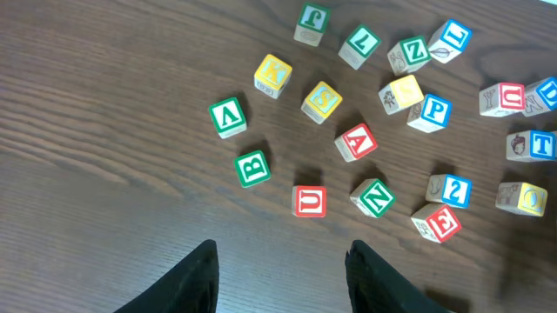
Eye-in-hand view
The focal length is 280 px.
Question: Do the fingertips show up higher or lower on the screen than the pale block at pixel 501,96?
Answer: The fingertips are lower in the shot.

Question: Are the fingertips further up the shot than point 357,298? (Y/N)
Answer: Y.

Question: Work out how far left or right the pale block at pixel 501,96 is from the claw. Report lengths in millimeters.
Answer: 246 millimeters to the right, roughly.

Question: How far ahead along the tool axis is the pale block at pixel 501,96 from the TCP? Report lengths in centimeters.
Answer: Approximately 23.9 centimeters.

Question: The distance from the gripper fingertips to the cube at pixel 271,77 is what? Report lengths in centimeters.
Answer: The cube at pixel 271,77 is 22.9 centimeters away.

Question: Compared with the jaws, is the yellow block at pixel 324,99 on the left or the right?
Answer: Pretty sure it's right.

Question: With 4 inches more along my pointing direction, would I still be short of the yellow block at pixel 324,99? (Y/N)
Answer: Y.

